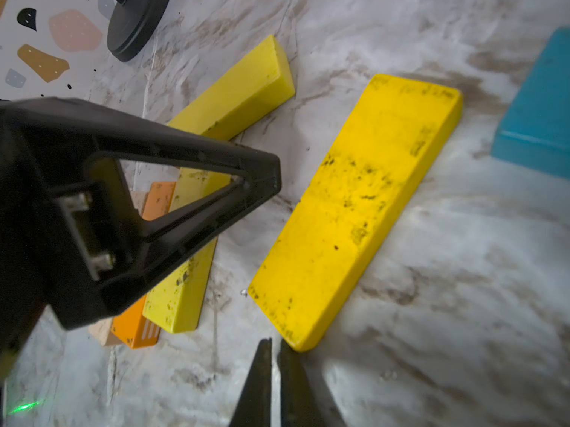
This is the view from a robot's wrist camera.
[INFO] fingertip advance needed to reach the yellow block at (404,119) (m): 0.021
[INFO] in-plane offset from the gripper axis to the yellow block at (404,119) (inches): 1.5 to the right, then 3.0 up
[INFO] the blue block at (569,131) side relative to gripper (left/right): right
